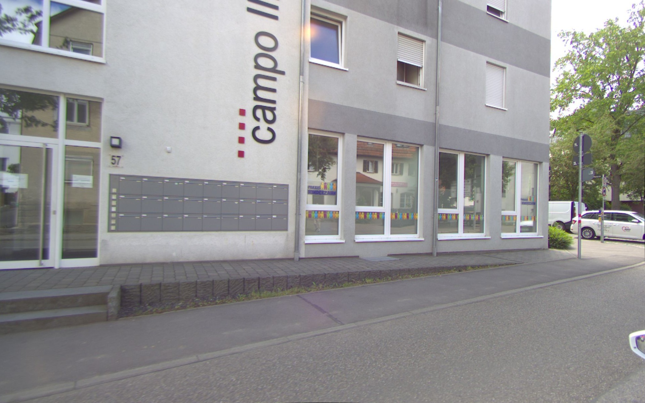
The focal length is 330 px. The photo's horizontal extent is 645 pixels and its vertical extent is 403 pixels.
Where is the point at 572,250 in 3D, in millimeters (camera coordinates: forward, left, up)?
(11284, -8456, -1528)

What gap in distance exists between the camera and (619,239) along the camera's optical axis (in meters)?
15.3

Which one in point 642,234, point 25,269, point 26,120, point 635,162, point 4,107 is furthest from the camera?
point 635,162

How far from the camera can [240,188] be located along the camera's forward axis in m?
7.15

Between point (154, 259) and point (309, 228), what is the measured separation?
3.44 m

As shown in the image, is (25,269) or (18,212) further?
(18,212)

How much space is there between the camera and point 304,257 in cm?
784

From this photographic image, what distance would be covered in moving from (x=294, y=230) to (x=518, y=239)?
28.2ft

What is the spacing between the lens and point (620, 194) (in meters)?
36.9

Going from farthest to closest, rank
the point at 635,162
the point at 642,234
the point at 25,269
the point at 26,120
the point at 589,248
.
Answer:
the point at 635,162, the point at 642,234, the point at 589,248, the point at 26,120, the point at 25,269

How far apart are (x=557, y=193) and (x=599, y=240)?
1157 cm

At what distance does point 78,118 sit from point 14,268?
162 inches

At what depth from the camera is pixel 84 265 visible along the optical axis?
19.5 feet

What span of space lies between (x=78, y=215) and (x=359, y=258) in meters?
7.13

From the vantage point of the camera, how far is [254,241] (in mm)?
7313

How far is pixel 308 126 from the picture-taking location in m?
7.93

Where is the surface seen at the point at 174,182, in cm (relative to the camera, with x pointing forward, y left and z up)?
(659, 299, 41)

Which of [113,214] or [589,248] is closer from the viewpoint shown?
[113,214]

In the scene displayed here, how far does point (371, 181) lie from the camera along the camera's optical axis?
11.0 m

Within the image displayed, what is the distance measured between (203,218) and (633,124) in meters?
37.7

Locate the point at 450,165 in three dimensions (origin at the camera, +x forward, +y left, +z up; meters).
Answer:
(12.79, -4.84, 1.43)

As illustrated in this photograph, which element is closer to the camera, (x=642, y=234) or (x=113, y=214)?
(x=113, y=214)

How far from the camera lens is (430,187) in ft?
31.8
